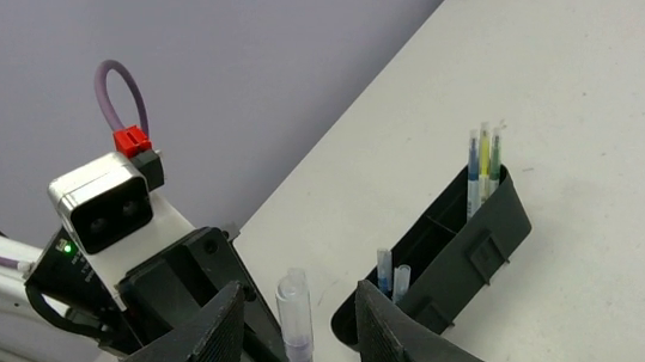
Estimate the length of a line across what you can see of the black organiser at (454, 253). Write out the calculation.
Actual size ~ 10.3 cm
Edge pixels: (424, 213), (493, 273)
Size in pixels = sqrt((493 - 424)**2 + (273 - 213)**2) = 91 px
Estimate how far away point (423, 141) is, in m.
0.70
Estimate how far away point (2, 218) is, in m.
0.69
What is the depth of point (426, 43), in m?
0.83
